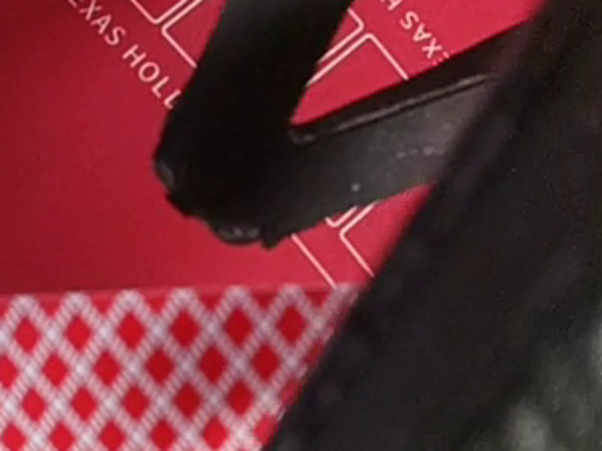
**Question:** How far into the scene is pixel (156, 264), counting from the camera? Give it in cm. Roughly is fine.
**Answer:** About 18 cm.

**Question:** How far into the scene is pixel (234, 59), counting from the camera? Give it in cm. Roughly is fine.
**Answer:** About 7 cm.

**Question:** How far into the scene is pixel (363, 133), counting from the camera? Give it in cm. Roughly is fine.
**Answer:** About 8 cm.

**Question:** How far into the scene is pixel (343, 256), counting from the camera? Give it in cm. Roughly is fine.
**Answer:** About 19 cm.

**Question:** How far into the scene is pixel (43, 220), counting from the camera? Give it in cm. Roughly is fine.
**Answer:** About 17 cm.

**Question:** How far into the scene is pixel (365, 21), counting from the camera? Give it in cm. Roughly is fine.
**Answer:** About 19 cm.

